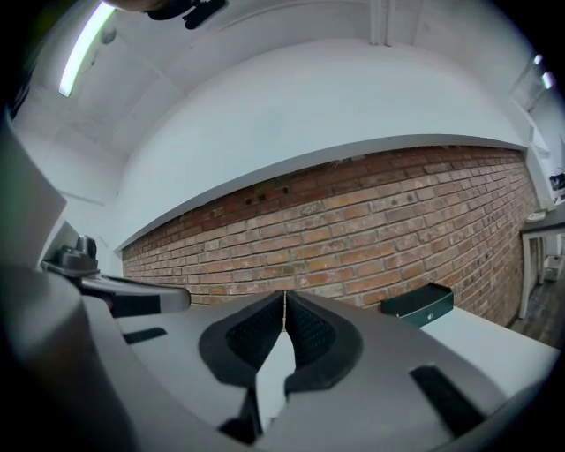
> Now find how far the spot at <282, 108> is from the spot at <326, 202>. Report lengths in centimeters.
Looks like 53.3 cm.
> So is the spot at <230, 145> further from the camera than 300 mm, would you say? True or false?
True
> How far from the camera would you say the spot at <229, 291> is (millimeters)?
The camera is 606 mm from the spot at <229, 291>.
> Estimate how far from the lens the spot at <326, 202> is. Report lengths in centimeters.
55.5 cm from the camera.
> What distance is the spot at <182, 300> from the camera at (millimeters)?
112 mm or so.
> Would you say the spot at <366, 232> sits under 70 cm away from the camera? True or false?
True
